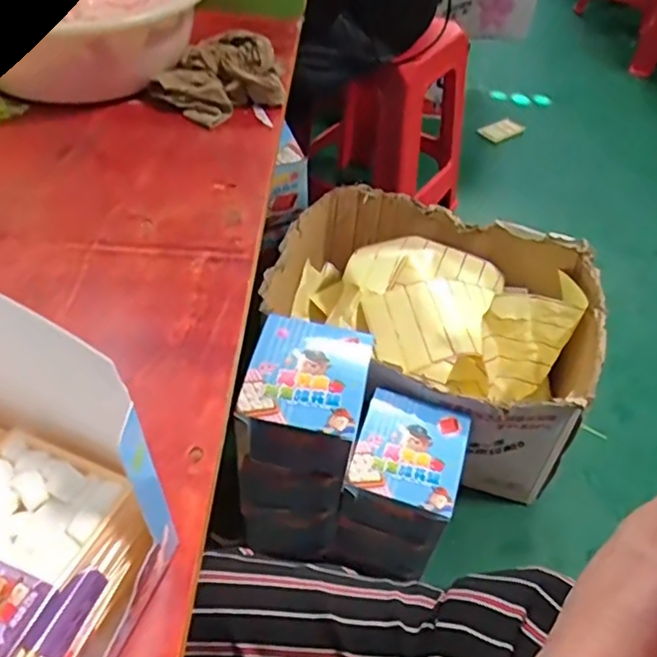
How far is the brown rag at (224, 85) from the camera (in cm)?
64.6
